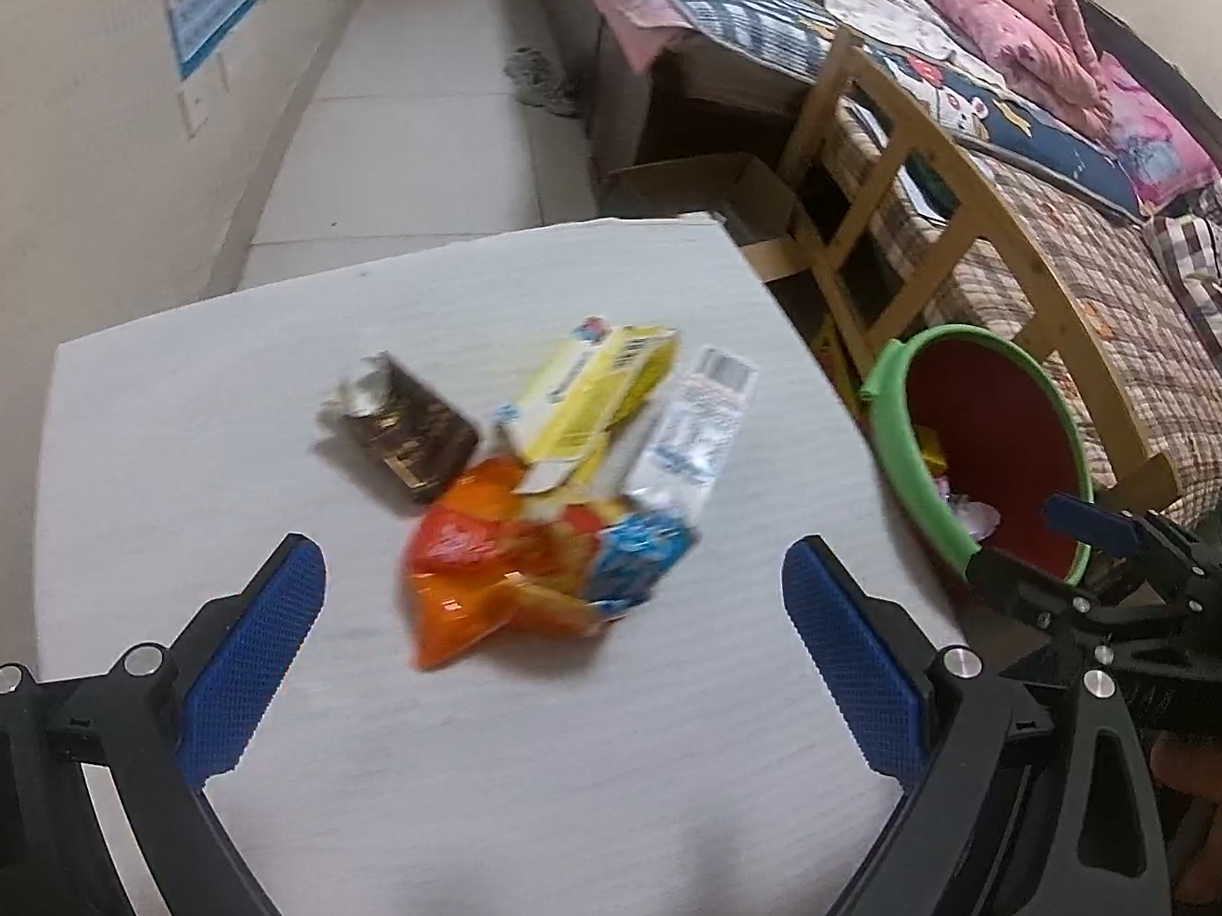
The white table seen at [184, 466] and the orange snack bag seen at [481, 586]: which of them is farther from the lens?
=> The white table.
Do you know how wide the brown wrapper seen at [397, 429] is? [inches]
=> 2.0 in.
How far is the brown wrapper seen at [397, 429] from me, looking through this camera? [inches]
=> 11.7 in.
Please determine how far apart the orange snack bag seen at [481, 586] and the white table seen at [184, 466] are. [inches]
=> 7.6 in.
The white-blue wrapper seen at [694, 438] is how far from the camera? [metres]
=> 0.274 m.
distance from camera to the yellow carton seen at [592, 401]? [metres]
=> 0.298 m.
